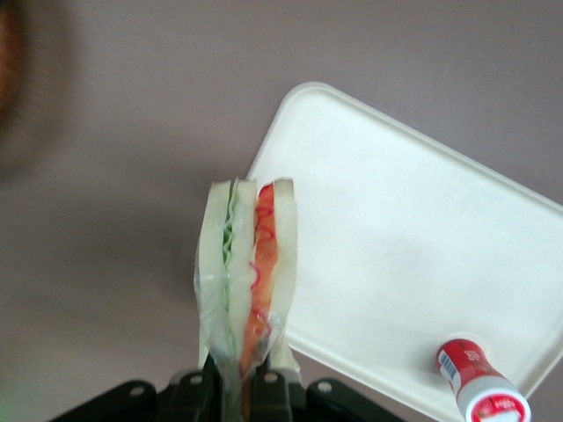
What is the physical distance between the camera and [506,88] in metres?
0.324

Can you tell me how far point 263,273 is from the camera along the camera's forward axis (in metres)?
0.142

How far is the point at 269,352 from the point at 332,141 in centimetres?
25.7

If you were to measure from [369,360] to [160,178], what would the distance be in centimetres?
31.4

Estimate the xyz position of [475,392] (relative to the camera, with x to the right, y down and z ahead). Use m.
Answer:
(0.175, 0.162, 0.310)

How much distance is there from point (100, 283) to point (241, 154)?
234 mm

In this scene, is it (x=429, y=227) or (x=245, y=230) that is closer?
(x=245, y=230)

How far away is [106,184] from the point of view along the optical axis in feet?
1.260

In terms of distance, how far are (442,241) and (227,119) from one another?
259 millimetres

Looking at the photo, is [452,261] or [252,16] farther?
[452,261]

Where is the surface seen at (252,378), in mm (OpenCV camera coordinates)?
(-11, 56, 116)

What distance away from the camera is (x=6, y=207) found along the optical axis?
402 millimetres

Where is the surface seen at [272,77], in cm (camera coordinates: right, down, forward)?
(-1.2, -13.9, 34.4)

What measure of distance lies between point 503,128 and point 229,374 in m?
0.344

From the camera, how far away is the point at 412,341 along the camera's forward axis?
15.00 inches

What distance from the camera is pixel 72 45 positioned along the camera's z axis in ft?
1.167

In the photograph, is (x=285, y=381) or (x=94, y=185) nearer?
(x=285, y=381)

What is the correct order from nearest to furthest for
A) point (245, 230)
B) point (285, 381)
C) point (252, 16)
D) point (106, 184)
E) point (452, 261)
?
point (285, 381)
point (245, 230)
point (252, 16)
point (452, 261)
point (106, 184)

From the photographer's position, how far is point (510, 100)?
12.82 inches

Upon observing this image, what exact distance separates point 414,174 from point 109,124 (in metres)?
0.329

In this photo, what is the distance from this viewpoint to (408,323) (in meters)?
0.377

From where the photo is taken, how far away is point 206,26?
1.119 ft

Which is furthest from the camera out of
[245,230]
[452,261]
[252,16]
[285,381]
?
[452,261]
